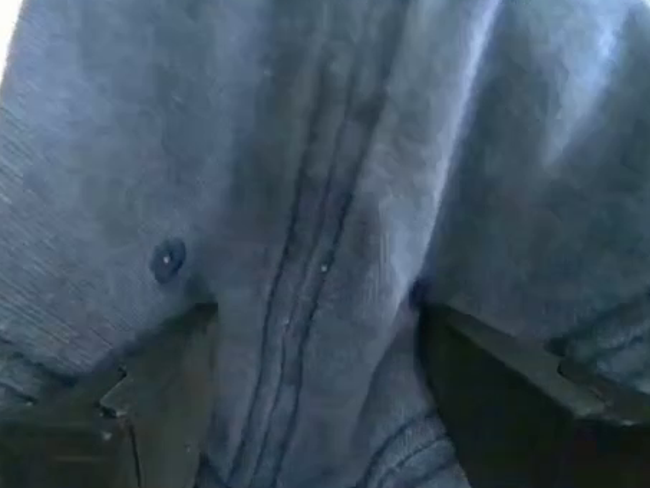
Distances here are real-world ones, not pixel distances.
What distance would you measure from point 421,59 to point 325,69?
0.061ft

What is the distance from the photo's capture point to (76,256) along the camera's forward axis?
8.9 cm

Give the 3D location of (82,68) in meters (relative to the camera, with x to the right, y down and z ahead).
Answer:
(-0.047, -0.034, 0.086)

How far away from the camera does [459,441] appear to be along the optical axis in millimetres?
91

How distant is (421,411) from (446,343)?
0.020m

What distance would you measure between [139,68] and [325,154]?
4.1 centimetres

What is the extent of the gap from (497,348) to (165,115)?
7.7 centimetres

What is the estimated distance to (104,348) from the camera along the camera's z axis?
92 mm

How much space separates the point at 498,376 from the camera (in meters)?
0.078

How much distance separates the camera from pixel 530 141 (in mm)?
100

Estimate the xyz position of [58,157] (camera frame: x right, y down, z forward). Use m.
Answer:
(-0.052, -0.017, 0.085)

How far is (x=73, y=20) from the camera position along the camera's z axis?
0.084 meters

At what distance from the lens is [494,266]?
0.353ft

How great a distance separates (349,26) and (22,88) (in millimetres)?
63

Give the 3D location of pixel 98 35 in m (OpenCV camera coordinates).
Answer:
(-0.044, -0.041, 0.086)

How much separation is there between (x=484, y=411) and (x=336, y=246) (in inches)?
1.59

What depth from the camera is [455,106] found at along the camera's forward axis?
0.311ft

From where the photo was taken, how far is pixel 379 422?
0.105 metres
